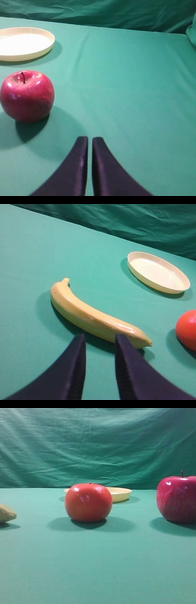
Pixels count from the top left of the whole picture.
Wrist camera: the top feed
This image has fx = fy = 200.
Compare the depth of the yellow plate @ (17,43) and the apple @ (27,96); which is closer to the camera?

the apple

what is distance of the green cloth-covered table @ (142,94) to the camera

15.3 inches

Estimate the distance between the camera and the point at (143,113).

13.6 inches

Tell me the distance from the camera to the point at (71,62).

18.7 inches

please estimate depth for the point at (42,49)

18.5 inches

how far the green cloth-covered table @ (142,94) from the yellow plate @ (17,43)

14.0 inches

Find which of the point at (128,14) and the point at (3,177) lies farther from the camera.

the point at (128,14)

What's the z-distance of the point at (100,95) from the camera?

14.9 inches

